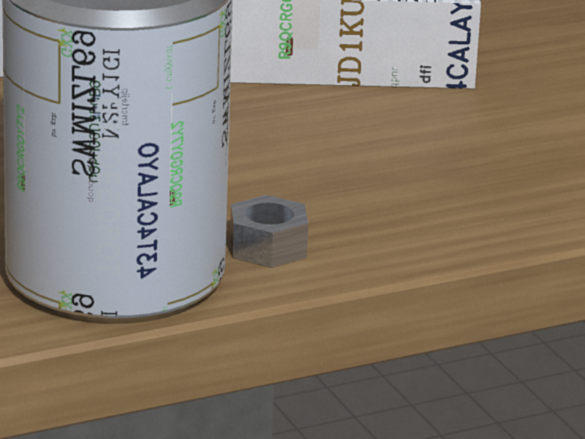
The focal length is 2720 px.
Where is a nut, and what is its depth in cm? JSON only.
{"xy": [268, 231], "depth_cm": 92.4}
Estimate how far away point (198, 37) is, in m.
0.854
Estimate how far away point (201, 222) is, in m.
0.885
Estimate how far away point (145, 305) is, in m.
0.885
